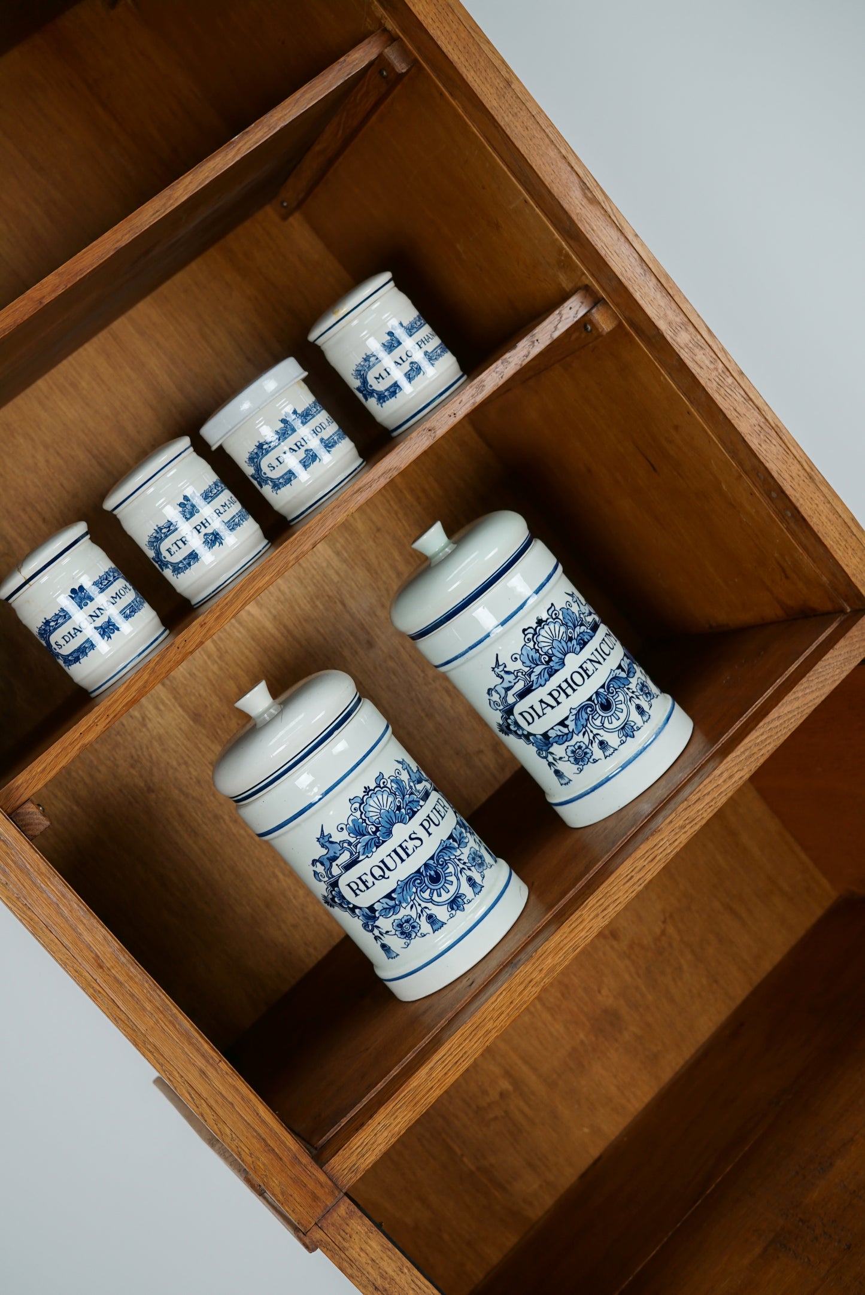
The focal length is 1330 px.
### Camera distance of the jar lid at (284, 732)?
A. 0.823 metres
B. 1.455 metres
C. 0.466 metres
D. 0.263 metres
A.

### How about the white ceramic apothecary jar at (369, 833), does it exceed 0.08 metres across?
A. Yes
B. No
A.

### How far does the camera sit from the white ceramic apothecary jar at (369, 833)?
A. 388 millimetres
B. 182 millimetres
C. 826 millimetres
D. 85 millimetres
C.

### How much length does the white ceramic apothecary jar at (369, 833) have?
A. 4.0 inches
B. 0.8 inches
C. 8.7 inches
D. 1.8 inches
C.

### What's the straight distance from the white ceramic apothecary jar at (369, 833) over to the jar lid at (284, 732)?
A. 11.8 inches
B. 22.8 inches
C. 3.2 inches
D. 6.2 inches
C.

